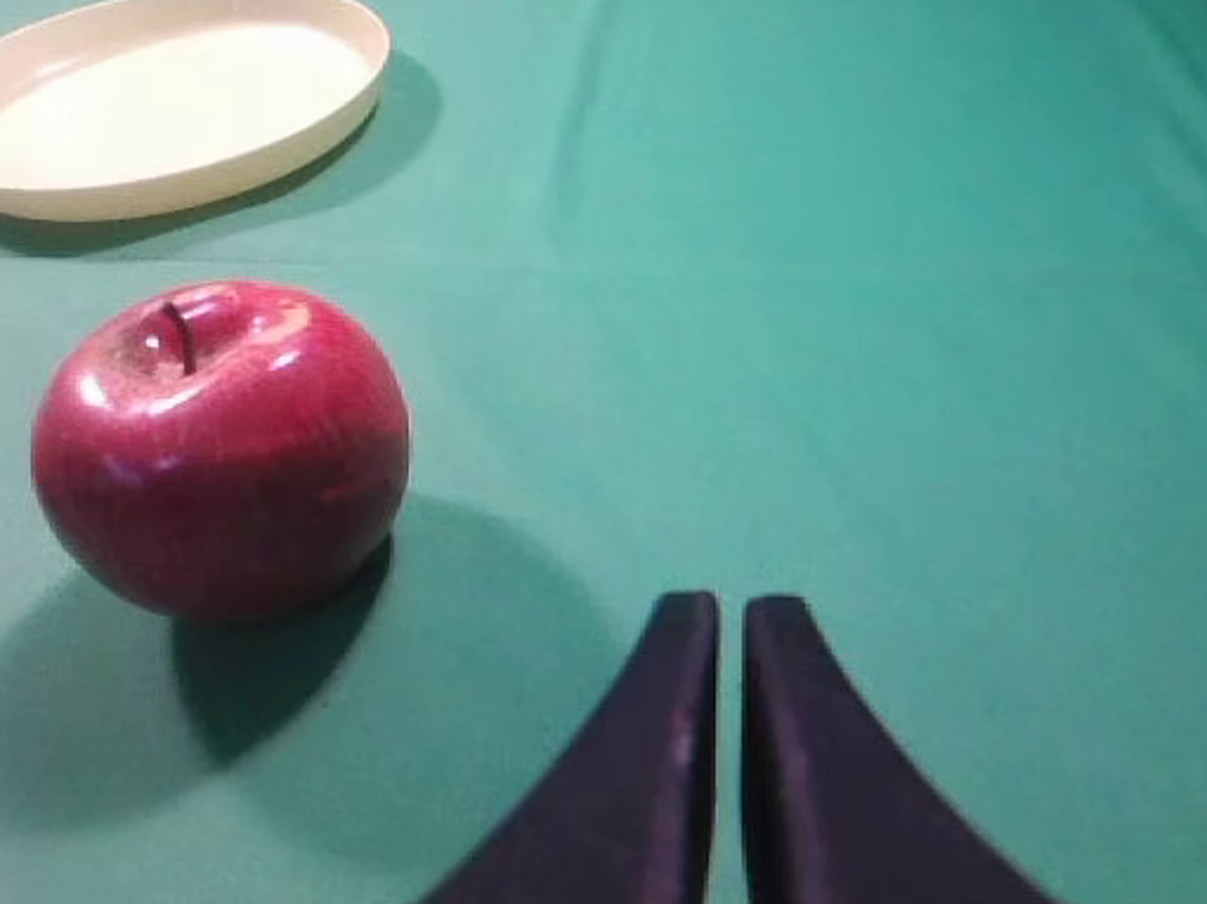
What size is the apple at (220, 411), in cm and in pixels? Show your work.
Real size: about 7.8 cm
Edges: (220, 282), (220, 619)
Size in the image = 619 - 282 = 337 px
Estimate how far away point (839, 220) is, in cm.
41.9
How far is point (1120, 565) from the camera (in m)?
0.293
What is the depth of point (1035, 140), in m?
0.462
